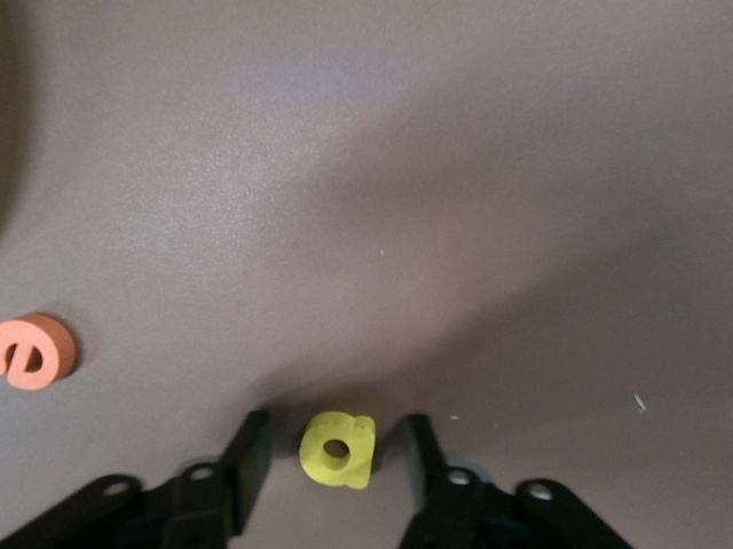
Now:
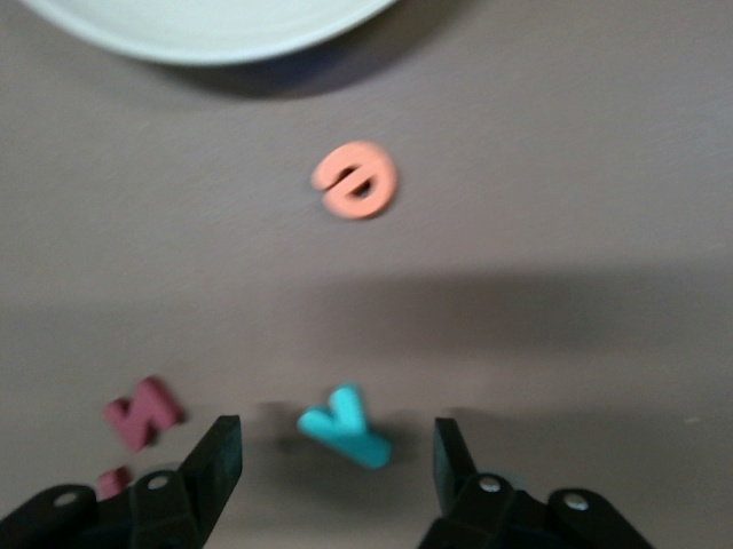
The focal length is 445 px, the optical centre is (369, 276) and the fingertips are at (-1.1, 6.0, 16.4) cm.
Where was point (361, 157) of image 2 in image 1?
[12, 335]
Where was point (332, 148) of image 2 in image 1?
out of view
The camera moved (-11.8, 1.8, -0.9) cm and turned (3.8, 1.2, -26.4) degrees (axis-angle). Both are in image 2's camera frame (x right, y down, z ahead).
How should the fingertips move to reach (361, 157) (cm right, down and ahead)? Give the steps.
Match in image 1: (12, 335)
Lens distortion: small
Without the rotation = (12, 335) rotated by (-3.8, -1.2, 26.4) degrees = (2, 195)
Shift in x = 2 - 361 = -359 px
Pixels from centre = 2 - 369 = -367 px
Depth = (focal length * move right - pixels from centre * move ahead) / shift = (445 * (-11.8) - (-367) * (-0.9)) / (-359) = (-5251 - 330.3) / (-359) = -5581.3 / (-359) = 15.5 cm
Right of the camera = (x - centre x) * depth / focal length = (361 - 369) * 15.5 / 445 = -0.3 cm
Down from the camera = (y - centre y) * depth / focal length = (157 - 276) * 15.5 / 445 = -4.1 cm
From the fingertips = (right, down, depth) - fingertips = (-0.3, -4.1, 15.5) - (-1.1, 6.0, 16.4) = (0.8, -10.1, -0.9) cm
Would the fingertips close on that exact spot? no
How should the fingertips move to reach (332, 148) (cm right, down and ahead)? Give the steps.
Match in image 1: out of view, so can't triangulate
Depth: about 16.1 cm
Right of the camera = (x - centre x) * depth / focal length = (332 - 369) * 16.1 / 445 = -1.3 cm
Down from the camera = (y - centre y) * depth / focal length = (148 - 276) * 16.1 / 445 = -4.6 cm
From the fingertips = (right, down, depth) - fingertips = (-1.3, -4.6, 16.1) - (-1.1, 6.0, 16.4) = (-0.2, -10.6, -0.3) cm
Would the fingertips close on that exact spot? no
